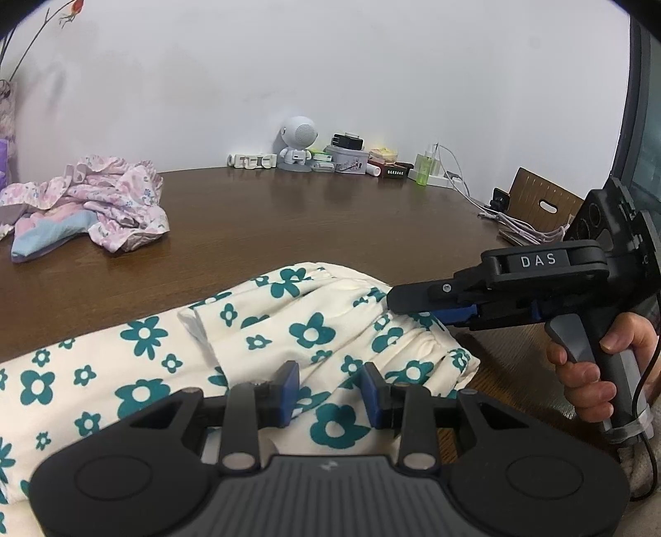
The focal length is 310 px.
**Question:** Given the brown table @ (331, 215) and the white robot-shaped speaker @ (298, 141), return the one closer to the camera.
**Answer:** The brown table is nearer.

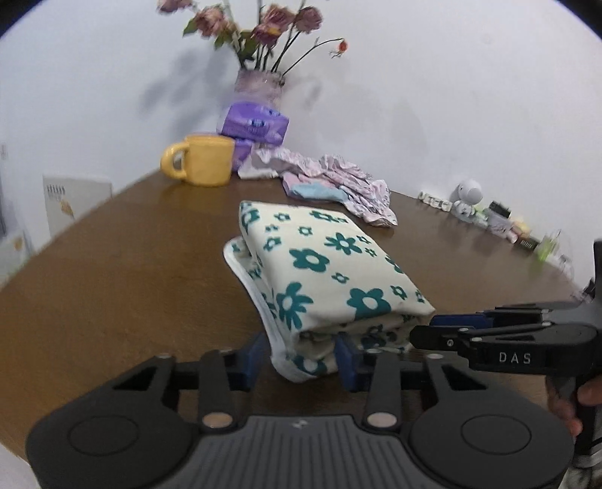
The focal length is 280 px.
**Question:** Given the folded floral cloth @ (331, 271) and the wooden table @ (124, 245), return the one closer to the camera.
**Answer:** The folded floral cloth is nearer.

